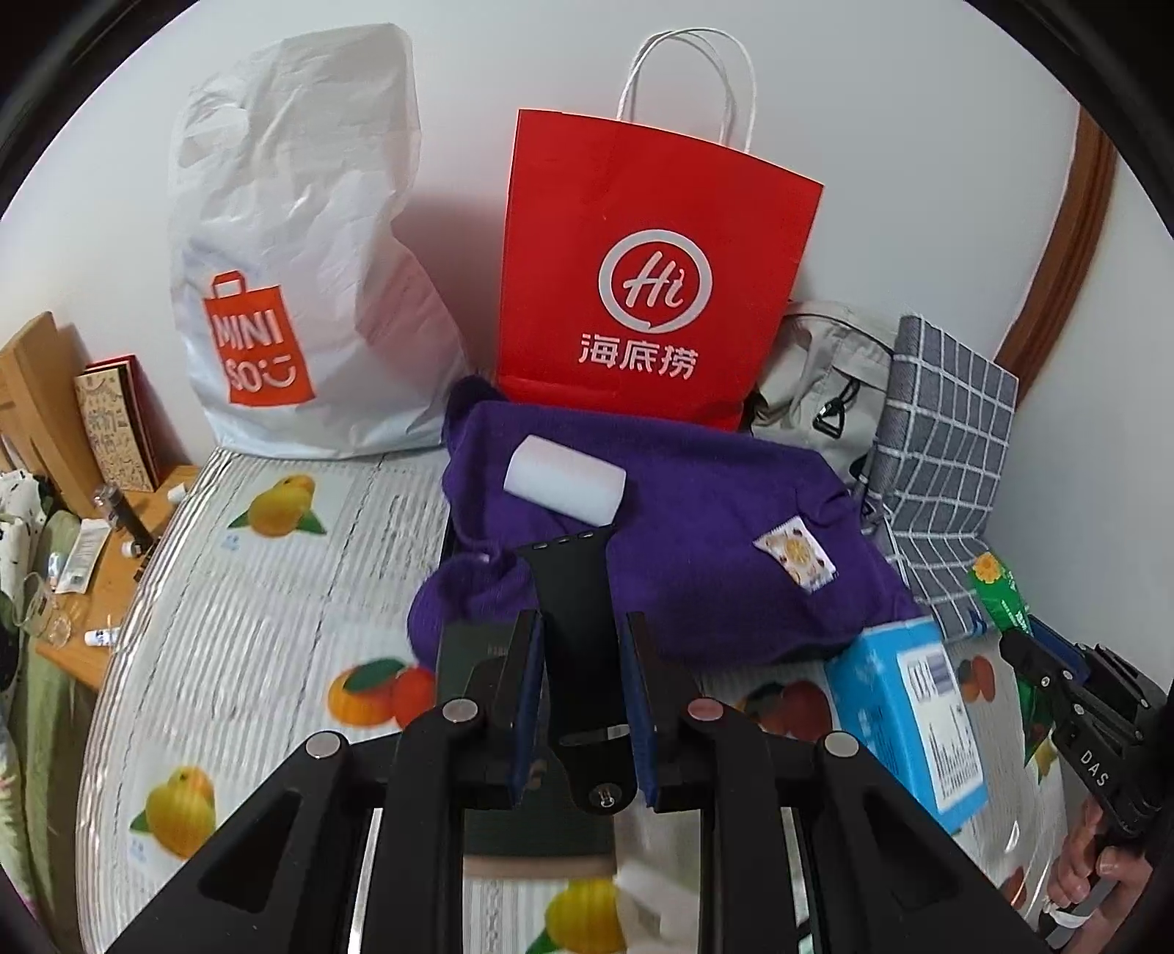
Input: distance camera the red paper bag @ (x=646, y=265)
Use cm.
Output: ~29.0 cm
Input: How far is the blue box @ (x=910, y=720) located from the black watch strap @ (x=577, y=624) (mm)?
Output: ~241 mm
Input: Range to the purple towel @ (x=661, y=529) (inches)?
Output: ~13.5 in
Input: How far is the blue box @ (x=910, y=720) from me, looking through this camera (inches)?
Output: ~7.9 in
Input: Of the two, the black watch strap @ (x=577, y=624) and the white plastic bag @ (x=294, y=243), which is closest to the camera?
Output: the black watch strap
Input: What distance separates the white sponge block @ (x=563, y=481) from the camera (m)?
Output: ~0.311 m
